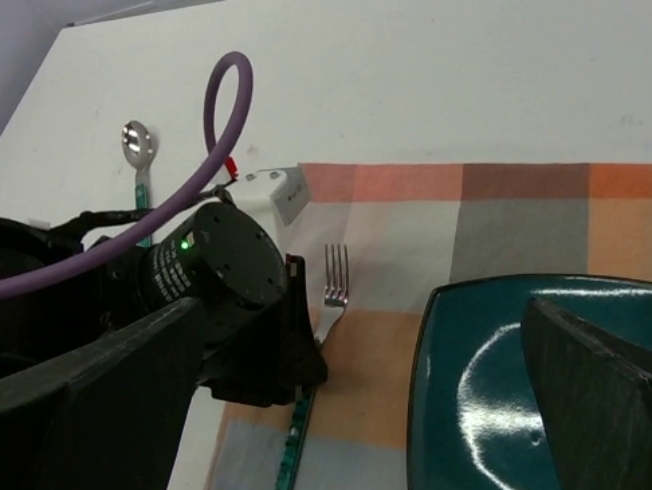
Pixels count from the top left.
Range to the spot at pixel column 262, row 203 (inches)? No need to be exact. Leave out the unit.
13
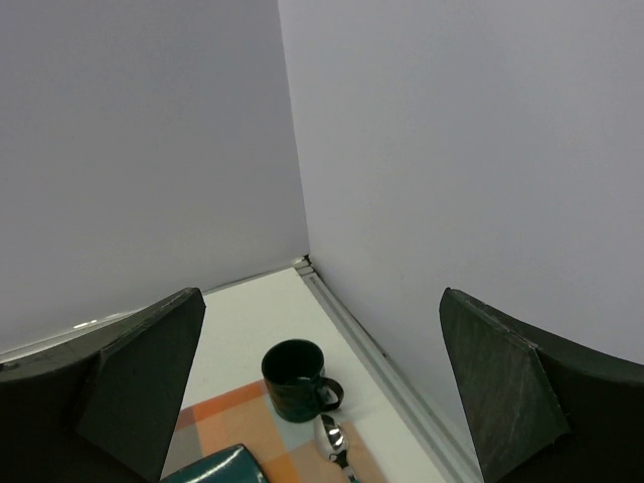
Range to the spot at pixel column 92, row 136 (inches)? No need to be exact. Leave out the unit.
27
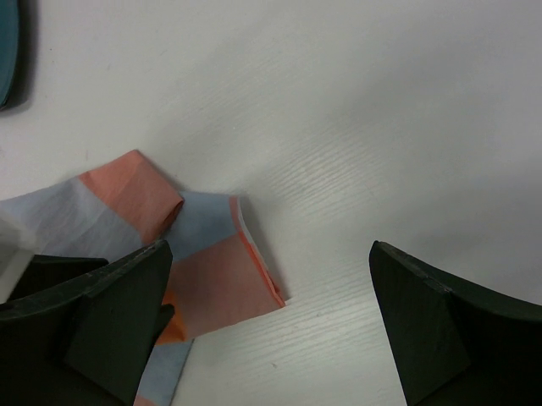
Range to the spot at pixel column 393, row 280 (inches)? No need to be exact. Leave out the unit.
5
